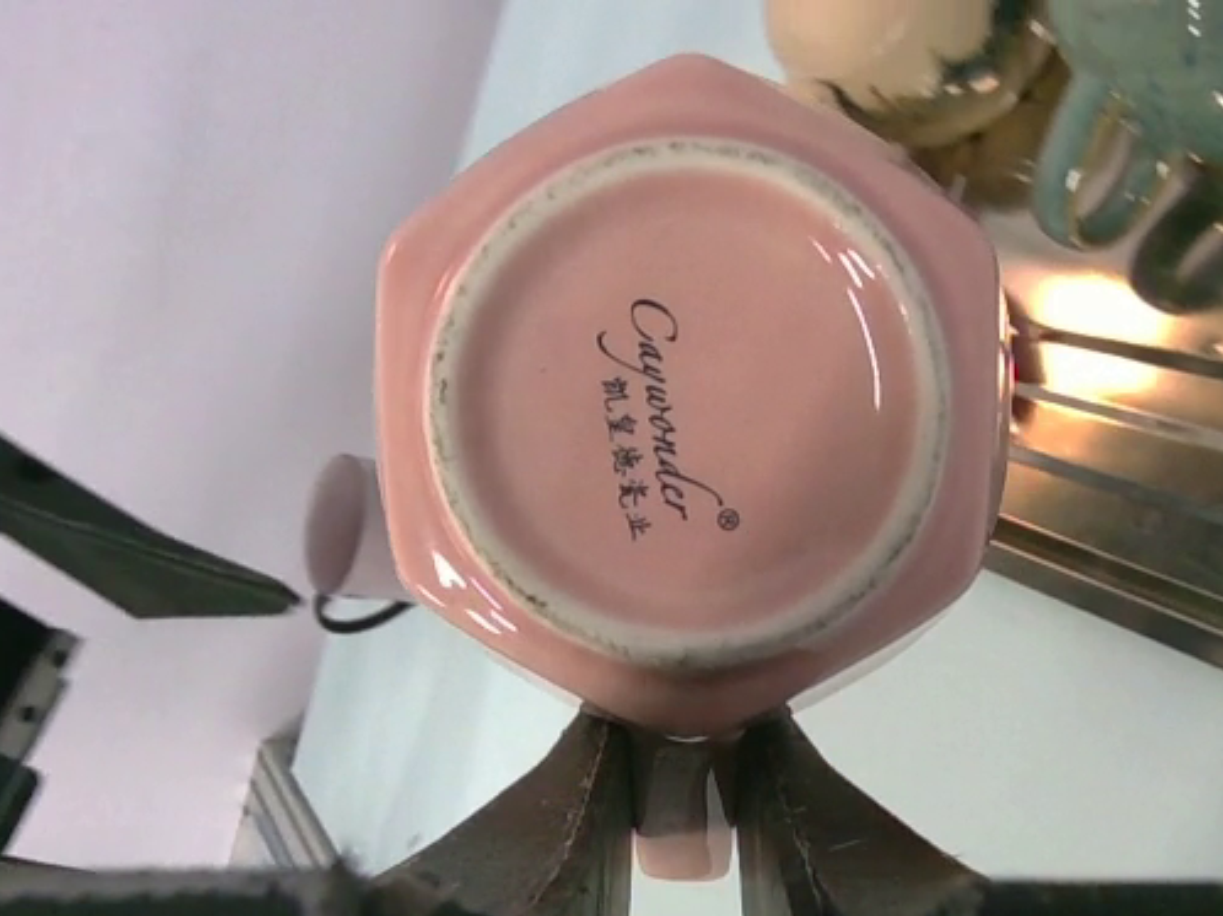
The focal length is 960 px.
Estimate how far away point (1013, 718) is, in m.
0.34
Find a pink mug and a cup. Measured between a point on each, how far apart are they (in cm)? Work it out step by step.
Pink mug: pixel (693, 369), depth ~ 9.0 cm
Cup: pixel (922, 72), depth ~ 33.5 cm
Offset in the image plane ~ 18.1 cm
Depth offset = 33.5 - 9.0 = 24.5 cm
Straight-line distance = sqrt(offset in the image plane**2 + depth offset**2) = sqrt(18.1**2 + 24.5**2) = 30.5 cm
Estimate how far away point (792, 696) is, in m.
0.10
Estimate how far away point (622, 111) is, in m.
0.09
